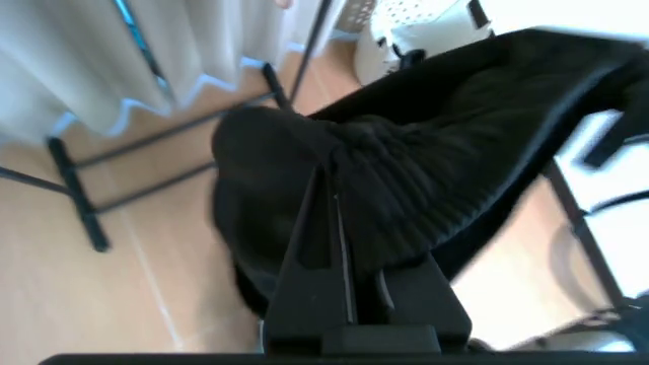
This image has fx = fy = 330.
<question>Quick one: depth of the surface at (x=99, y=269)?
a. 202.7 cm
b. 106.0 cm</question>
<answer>b</answer>
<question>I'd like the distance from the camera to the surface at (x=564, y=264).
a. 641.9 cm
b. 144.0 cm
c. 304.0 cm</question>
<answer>b</answer>
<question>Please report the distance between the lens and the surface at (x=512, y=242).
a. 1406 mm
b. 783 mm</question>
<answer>a</answer>
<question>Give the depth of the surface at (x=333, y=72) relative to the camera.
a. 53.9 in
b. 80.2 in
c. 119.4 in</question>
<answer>a</answer>
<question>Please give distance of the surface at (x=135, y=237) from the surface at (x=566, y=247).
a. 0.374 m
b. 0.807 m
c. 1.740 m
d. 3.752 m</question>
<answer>c</answer>
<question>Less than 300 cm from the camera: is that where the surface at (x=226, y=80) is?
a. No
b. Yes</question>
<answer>b</answer>
